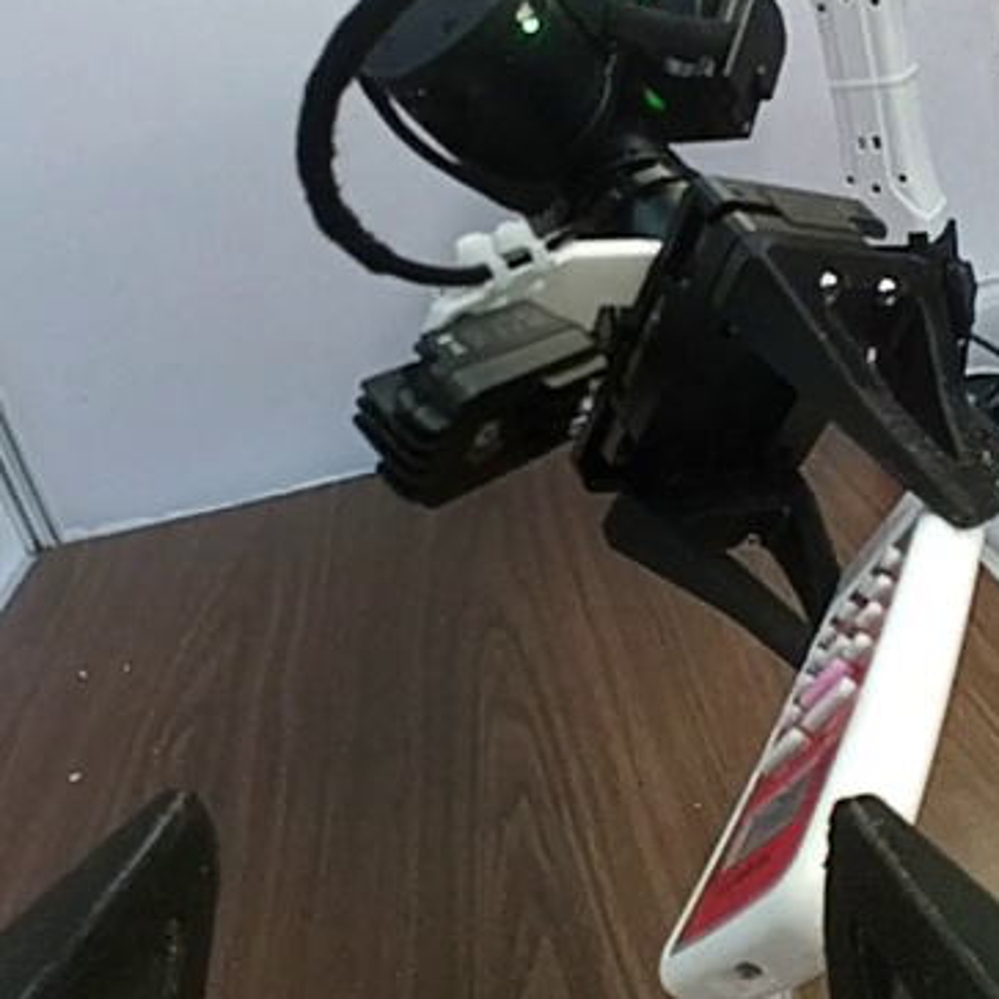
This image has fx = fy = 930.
Measure the gap from the fingertips to the white remote control at <860, 719>. (in cm) Tell me briefly. Answer: 7.0 cm away.
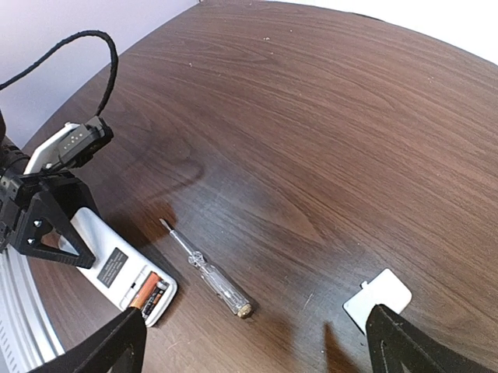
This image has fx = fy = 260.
Measure the gap from the fingertips to the screwdriver at <219, 283>. (in cm) Tell me briefly. Answer: 12.1 cm away.
